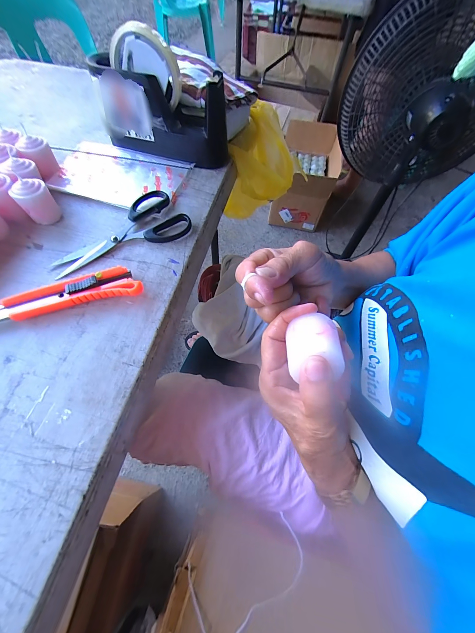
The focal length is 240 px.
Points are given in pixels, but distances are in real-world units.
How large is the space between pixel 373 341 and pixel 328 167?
4.809 ft

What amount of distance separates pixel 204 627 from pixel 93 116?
2.456 ft

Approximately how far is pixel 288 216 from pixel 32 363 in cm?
127.6

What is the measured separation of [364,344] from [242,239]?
1177 millimetres

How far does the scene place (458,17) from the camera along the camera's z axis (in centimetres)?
52.6

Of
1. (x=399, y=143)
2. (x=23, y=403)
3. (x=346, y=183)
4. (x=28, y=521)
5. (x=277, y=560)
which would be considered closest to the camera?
(x=28, y=521)

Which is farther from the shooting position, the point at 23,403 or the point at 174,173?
the point at 174,173

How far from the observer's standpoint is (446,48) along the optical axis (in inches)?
22.50

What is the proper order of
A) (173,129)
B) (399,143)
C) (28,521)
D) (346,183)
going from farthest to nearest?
(346,183) → (399,143) → (173,129) → (28,521)

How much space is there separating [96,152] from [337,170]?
133.2cm

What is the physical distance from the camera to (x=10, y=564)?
0.565 feet

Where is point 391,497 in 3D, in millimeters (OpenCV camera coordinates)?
(114, 135, 182)

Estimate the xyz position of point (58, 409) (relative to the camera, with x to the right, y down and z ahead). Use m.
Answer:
(-0.159, 0.083, 0.218)

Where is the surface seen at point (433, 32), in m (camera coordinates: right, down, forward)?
(0.437, -0.636, 0.545)

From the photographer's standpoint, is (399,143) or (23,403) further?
(399,143)

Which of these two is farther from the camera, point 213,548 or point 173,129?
point 173,129

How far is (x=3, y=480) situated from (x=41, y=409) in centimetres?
5.3

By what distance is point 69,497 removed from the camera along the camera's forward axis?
0.192 m

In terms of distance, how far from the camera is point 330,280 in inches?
8.89

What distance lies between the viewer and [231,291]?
15.60 inches

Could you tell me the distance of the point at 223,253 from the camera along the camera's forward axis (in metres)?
1.273

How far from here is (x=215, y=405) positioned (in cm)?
32.3

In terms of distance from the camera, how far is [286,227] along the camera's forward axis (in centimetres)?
132.8
